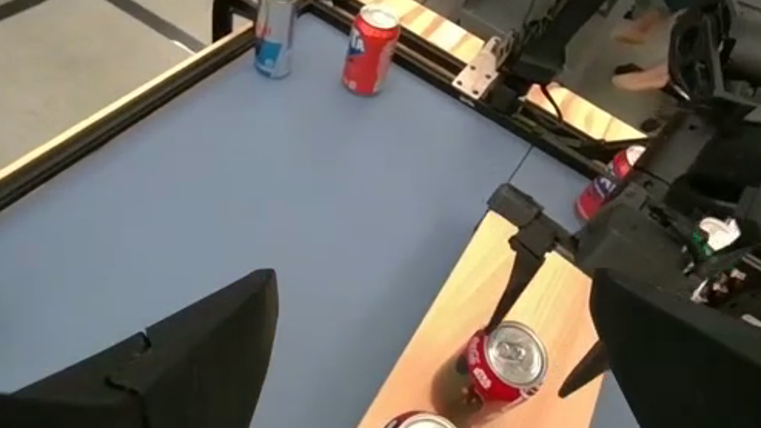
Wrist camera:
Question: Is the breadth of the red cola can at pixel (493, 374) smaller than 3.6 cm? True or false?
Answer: False.

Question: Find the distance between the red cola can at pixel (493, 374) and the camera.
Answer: Approximately 38.5 cm.

